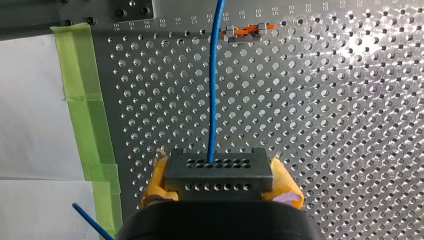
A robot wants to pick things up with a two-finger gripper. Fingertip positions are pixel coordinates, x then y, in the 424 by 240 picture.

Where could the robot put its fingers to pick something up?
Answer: [[246, 50], [247, 11]]

